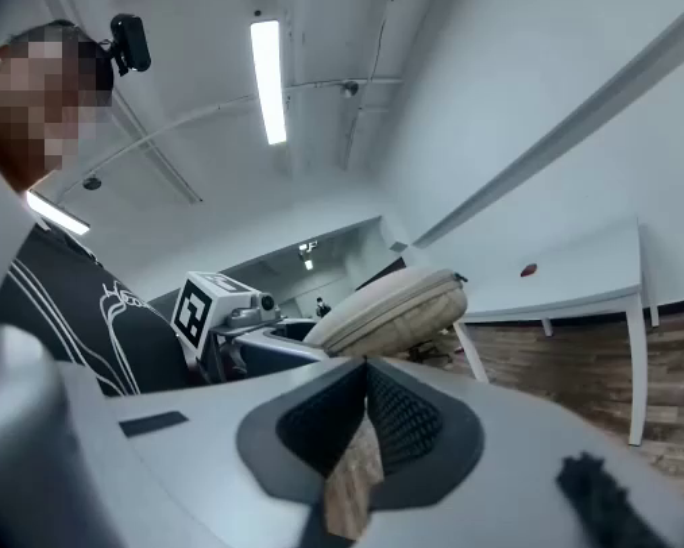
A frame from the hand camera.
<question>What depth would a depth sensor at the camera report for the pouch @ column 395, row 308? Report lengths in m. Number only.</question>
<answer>0.13</answer>
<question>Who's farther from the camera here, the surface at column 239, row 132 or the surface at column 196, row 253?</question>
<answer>surface at column 196, row 253</answer>
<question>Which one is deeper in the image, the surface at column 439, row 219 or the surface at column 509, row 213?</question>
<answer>surface at column 439, row 219</answer>
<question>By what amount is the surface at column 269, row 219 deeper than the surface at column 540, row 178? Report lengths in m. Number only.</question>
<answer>1.86</answer>
